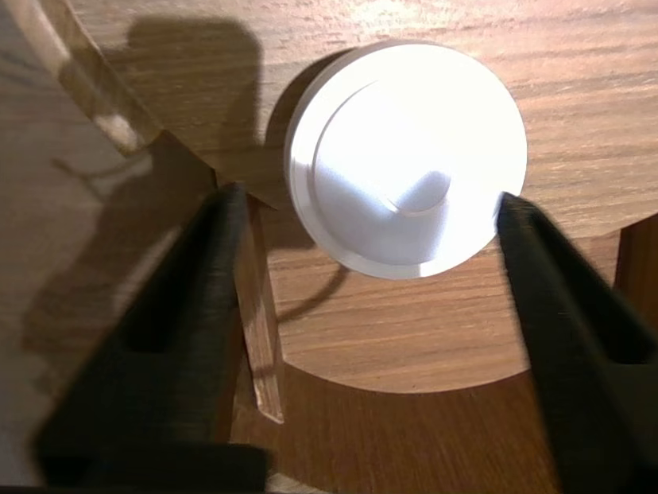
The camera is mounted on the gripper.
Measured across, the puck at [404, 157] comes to 0.075 meters.
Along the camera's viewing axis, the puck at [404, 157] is 0.152 meters out.
